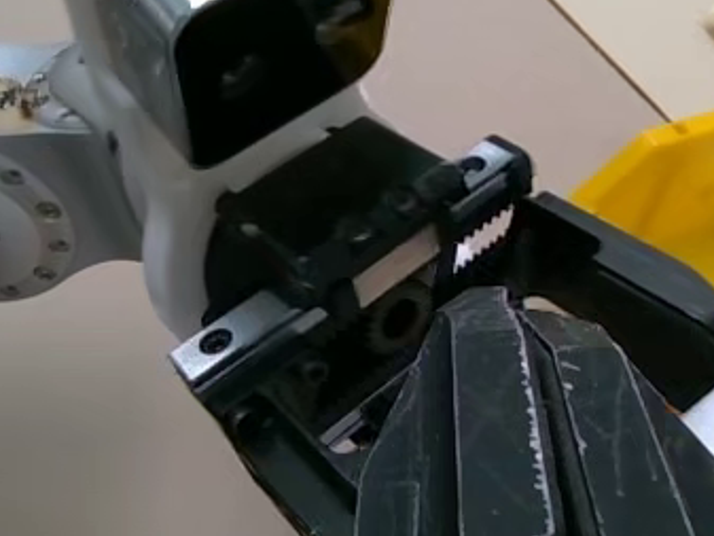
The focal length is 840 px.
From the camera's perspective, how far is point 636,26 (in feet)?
1.71

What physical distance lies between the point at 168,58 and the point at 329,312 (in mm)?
53

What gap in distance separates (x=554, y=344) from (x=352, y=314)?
80 millimetres

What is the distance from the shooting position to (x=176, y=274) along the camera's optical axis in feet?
0.62

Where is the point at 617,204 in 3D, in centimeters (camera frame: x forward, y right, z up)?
(34.6, 11.0, 2.7)

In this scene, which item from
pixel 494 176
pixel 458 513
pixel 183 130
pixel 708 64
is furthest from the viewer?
pixel 708 64

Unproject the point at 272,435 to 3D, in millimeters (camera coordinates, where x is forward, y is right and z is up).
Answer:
(146, -14, -29)

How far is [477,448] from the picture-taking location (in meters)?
0.06

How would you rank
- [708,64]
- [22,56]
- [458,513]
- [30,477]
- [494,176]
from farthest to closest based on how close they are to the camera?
[708,64]
[30,477]
[22,56]
[494,176]
[458,513]

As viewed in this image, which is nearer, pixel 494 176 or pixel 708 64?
pixel 494 176

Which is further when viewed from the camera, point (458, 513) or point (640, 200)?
point (640, 200)

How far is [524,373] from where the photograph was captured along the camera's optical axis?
7.1 centimetres

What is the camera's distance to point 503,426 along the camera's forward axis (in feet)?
0.21

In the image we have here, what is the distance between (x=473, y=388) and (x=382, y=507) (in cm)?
1.3

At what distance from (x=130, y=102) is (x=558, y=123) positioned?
326 mm

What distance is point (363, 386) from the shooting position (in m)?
0.17

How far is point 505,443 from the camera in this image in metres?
0.06

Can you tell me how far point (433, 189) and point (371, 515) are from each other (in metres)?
0.10

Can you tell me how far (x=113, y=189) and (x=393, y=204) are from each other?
0.287ft

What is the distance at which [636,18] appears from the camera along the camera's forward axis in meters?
0.53

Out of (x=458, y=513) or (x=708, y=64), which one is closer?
(x=458, y=513)

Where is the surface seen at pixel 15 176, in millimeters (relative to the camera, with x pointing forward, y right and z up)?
(209, -81, 22)

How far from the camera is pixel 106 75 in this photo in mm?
164
